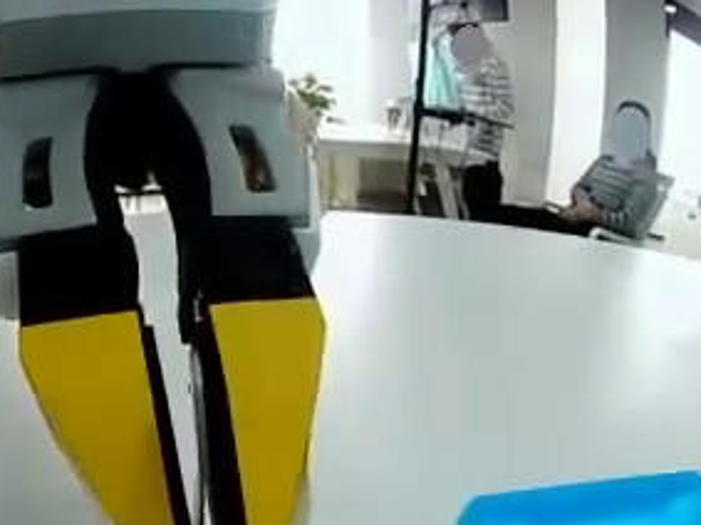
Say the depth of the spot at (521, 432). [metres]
Around 0.268 metres
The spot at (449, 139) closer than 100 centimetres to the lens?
No
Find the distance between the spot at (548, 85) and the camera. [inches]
Around 162.9 inches
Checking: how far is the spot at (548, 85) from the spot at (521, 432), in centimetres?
Around 452.6 centimetres
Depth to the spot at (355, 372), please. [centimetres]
Around 30.6 centimetres
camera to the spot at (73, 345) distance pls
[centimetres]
Around 7.5 centimetres
